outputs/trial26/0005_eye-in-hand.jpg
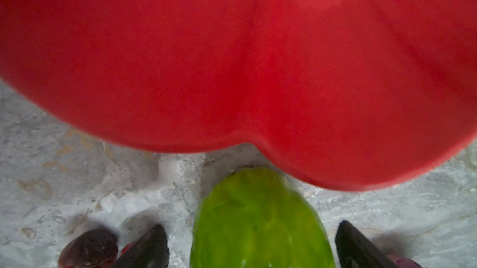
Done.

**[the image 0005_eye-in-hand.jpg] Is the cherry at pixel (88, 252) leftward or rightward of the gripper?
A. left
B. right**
A

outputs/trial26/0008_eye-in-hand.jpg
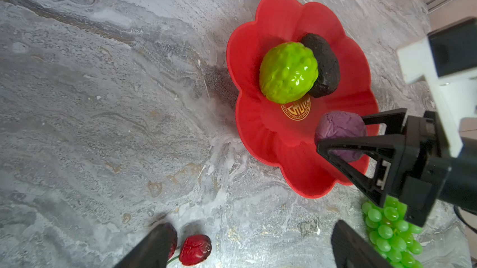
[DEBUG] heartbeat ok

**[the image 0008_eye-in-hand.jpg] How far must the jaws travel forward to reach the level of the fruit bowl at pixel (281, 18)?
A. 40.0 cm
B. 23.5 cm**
B

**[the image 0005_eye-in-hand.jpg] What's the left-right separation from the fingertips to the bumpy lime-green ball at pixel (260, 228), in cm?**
0.5 cm to the right

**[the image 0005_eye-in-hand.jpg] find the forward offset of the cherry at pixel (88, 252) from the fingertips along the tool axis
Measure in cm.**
0.5 cm

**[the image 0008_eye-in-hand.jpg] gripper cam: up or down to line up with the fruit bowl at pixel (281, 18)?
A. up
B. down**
A

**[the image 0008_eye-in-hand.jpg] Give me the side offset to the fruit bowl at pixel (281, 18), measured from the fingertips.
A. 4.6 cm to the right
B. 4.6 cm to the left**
A

